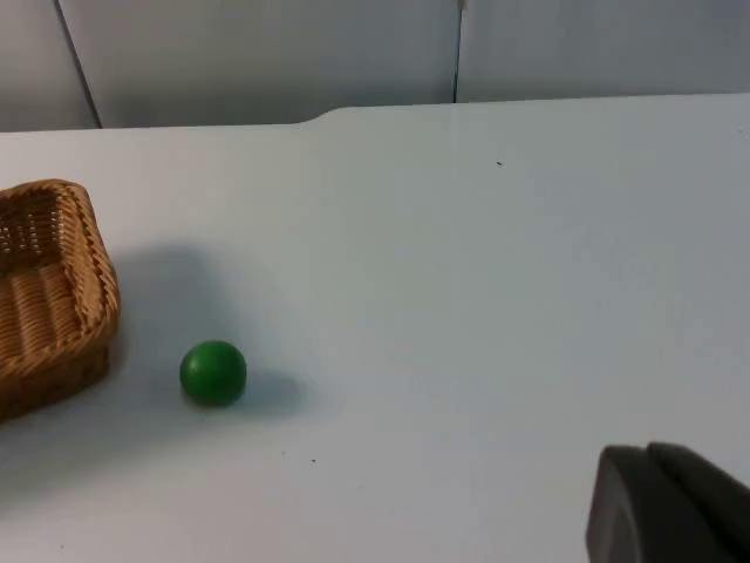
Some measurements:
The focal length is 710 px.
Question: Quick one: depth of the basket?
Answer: Looks like 56.0 cm.

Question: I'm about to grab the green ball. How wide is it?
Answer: I'd estimate 4.2 cm.

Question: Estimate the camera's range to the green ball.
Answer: I'd say 46.7 cm.

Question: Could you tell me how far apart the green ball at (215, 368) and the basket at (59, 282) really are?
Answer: It's about 17.9 cm.

